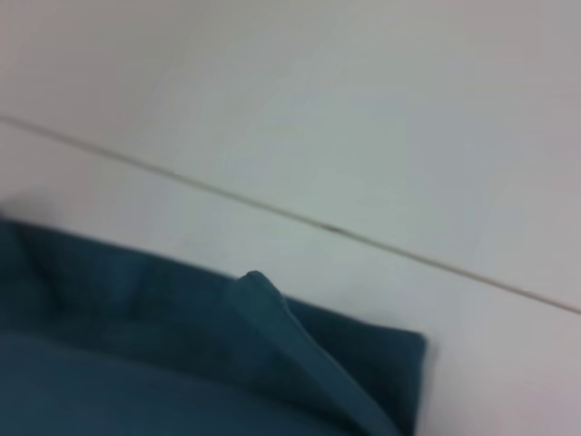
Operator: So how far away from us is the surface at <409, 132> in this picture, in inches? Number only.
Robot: 14.7
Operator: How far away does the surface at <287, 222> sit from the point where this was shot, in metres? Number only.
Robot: 0.321
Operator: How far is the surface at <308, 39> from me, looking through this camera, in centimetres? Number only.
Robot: 41.5
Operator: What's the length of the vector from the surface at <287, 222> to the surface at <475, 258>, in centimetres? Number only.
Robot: 11.1
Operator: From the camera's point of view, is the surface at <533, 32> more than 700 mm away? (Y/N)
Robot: N
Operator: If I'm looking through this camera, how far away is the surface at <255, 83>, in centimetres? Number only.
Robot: 38.3
